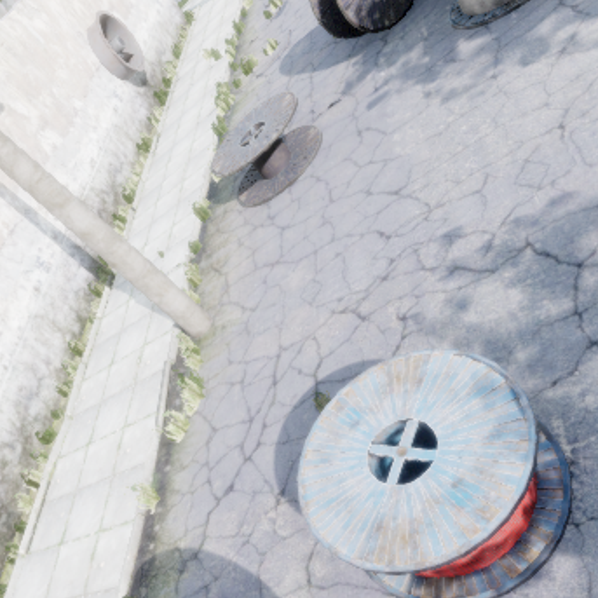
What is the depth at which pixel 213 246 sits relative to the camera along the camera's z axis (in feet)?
38.4

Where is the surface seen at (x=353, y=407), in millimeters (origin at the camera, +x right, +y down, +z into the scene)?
(499, 1065, 5417)

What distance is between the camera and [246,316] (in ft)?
30.4

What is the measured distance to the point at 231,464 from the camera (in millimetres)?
7183

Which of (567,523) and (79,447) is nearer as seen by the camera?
(567,523)

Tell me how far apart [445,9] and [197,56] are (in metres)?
13.6

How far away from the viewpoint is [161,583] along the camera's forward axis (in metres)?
6.48

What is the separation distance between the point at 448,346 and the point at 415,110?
5.09 metres

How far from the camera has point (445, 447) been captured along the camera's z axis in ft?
15.1

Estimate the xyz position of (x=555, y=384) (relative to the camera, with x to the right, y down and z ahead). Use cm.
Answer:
(229, 83, 545)

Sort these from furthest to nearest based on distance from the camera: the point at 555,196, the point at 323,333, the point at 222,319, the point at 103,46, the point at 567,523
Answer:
the point at 103,46, the point at 222,319, the point at 323,333, the point at 555,196, the point at 567,523

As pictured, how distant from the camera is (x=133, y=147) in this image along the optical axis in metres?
19.3

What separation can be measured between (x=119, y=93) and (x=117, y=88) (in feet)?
0.69

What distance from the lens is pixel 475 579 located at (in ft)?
14.9

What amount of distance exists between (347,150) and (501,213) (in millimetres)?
4026

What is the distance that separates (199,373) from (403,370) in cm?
453

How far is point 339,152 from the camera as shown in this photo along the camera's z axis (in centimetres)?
1089

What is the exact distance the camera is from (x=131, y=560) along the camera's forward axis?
274 inches

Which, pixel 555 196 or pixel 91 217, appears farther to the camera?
pixel 91 217

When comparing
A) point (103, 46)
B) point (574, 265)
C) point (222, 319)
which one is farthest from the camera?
point (103, 46)

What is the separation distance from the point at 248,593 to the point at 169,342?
530cm

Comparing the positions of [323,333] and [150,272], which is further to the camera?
[150,272]

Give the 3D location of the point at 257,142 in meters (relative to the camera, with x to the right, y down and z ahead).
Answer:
(-0.88, -2.86, 11.21)
